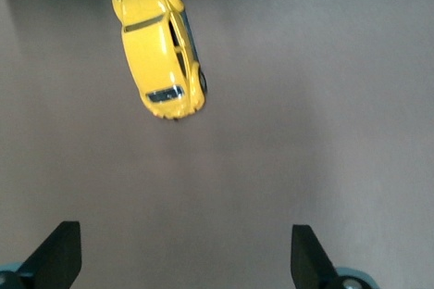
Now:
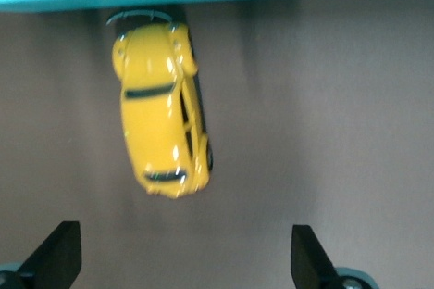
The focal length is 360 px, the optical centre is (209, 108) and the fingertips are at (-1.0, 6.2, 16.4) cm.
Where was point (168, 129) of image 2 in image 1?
[161, 51]
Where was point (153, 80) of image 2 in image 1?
[145, 13]
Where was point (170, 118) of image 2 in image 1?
[162, 42]
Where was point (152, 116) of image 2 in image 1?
[147, 42]
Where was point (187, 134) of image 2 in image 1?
[178, 55]
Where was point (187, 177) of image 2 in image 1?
[183, 94]
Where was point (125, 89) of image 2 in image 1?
[124, 26]
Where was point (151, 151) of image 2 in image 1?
[149, 73]
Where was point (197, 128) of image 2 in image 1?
[188, 53]
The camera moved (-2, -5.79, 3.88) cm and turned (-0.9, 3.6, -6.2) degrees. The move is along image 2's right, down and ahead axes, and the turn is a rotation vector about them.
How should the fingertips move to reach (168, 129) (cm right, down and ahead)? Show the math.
In image 1: (161, 51)
Lens distortion: small
Corrected for the turn = (161, 51) rotated by (0.9, -3.6, 6.2) degrees = (144, 38)
Disparity in y = 38 − 129 = -91 px
Pixels from centre = 38 − 108 = -70 px
Depth = (focal length × move down − pixels from centre × move ahead) / disparity = (360 × (-5.79) − (-70) × 3.88) / (-91) = (-2084.4 − (-271.6)) / (-91) = -1812.8 / (-91) = 19.9 cm
Right of the camera = (x − centre x) × depth / focal length = (168 − 209) × 19.9 / 360 = -2.3 cm
Down from the camera = (y − centre y) × depth / focal length = (129 − 108) × 19.9 / 360 = 1.2 cm
Offset = (right, down, depth) − fingertips = (-2.3, 1.2, 19.9) − (-1.0, 6.2, 16.4) = (-1.3, -5.0, 3.5) cm
Would closing now pinch that exact spot? no
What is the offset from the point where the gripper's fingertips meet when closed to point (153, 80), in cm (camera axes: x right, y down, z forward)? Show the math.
In image 1: (145, 13)
Lens distortion: small
Corrected for the turn = (145, 13) rotated by (0.9, -3.6, 6.2) degrees = (132, -2)
Disparity in y = -2 − 80 = -82 px
Pixels from centre = -2 − 108 = -110 px
Depth = (focal length × move down − pixels from centre × move ahead) / disparity = (360 × (-5.79) − (-110) × 3.88) / (-82) = (-2084.4 − (-426.8)) / (-82) = -1657.6 / (-82) = 20.2 cm
Right of the camera = (x − centre x) × depth / focal length = (153 − 209) × 20.2 / 360 = -3.1 cm
Down from the camera = (y − centre y) × depth / focal length = (80 − 108) × 20.2 / 360 = -1.6 cm
Offset = (right, down, depth) − fingertips = (-3.1, -1.6, 20.2) − (-1.0, 6.2, 16.4) = (-2.1, -7.8, 3.8) cm
Would closing now pinch that exact spot? no
